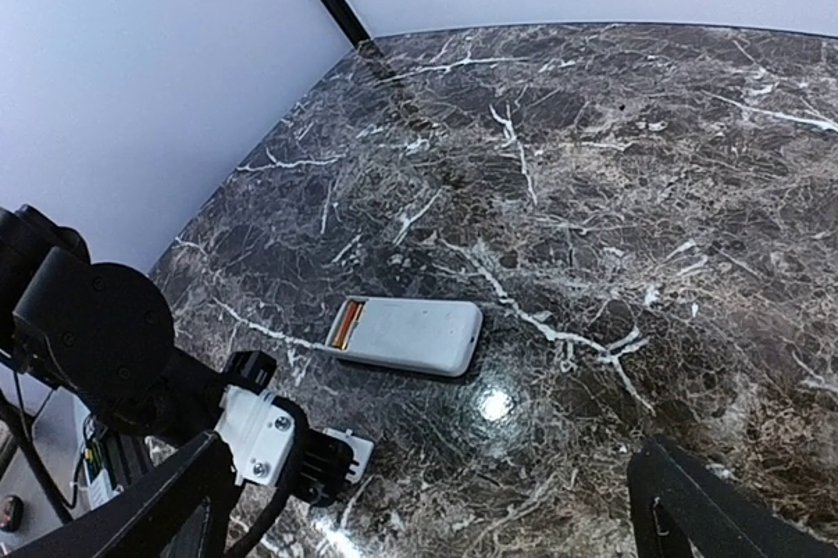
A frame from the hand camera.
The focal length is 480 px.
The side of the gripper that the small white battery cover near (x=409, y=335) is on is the left.
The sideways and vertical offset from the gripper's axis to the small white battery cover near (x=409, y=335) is 1.7cm to the left and 13.0cm down.
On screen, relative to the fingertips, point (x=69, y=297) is higher.
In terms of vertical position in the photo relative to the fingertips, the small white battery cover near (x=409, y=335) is further up.
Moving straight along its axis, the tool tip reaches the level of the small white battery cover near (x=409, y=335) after 21.0cm.
